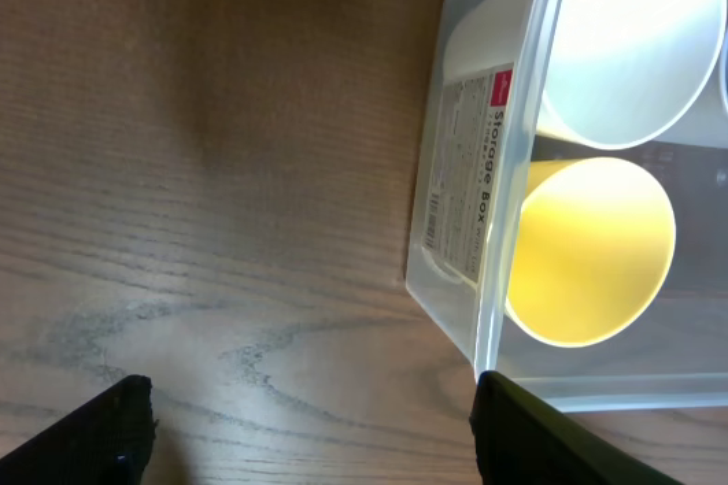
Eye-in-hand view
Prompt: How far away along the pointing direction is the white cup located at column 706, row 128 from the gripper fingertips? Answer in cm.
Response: 20.1 centimetres from the fingertips.

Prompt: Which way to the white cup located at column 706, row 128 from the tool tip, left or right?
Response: Looks like right.

